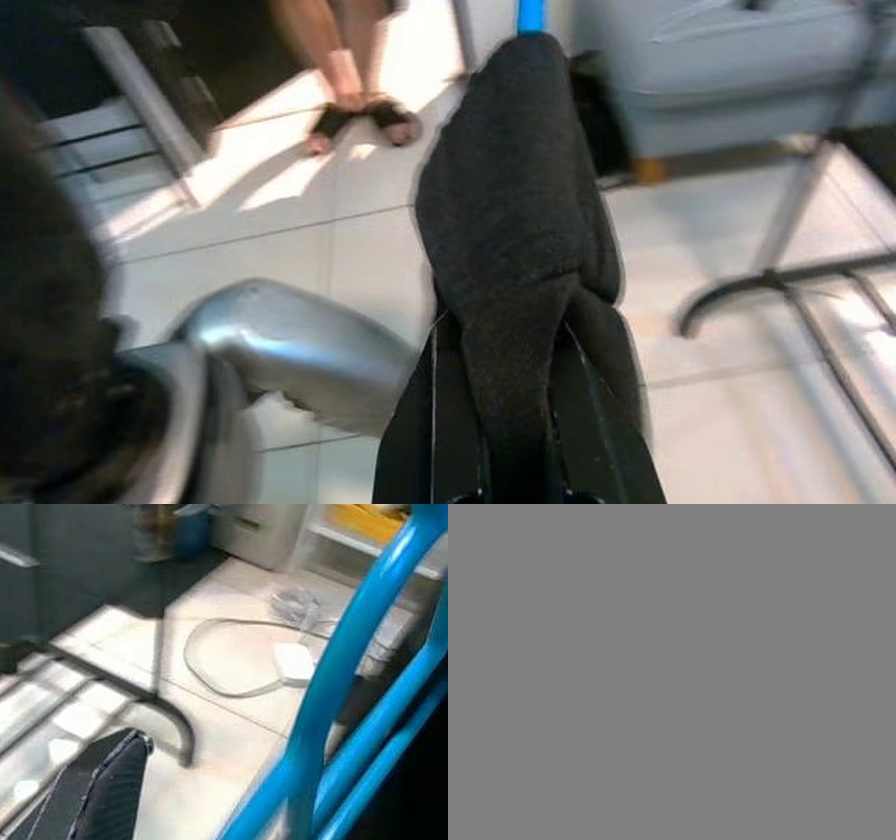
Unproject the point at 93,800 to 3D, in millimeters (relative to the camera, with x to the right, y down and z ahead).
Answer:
(-19, 19, 81)

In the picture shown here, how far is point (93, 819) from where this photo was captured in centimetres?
7.9

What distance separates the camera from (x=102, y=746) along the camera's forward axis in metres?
0.100

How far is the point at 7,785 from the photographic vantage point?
3.184 feet

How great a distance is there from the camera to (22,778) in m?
0.987

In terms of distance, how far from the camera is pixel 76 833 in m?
0.076

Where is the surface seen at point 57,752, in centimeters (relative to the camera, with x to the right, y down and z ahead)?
(-30.4, 14.8, 104.5)

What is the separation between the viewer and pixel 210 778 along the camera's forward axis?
3.432 ft

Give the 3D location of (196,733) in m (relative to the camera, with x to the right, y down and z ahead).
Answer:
(-0.055, 0.124, 1.135)

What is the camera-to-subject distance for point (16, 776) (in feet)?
3.240

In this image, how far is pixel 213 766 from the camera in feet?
3.512

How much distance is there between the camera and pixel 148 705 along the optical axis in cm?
109.4
